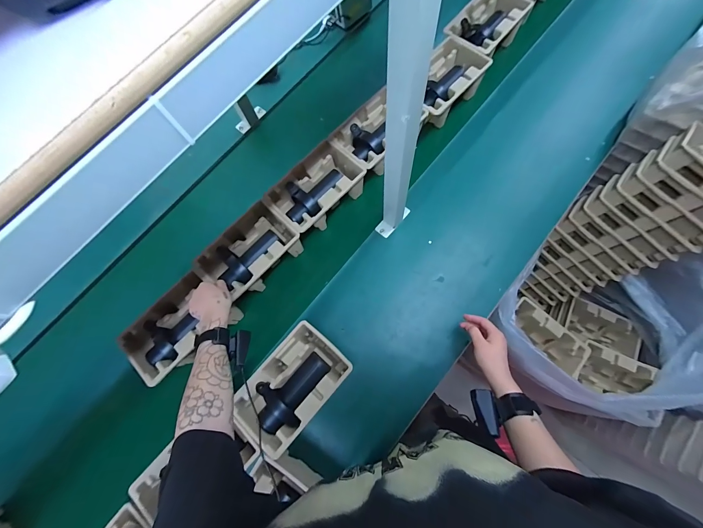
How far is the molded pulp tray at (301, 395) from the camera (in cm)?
62.1
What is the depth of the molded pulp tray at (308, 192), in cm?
74.9
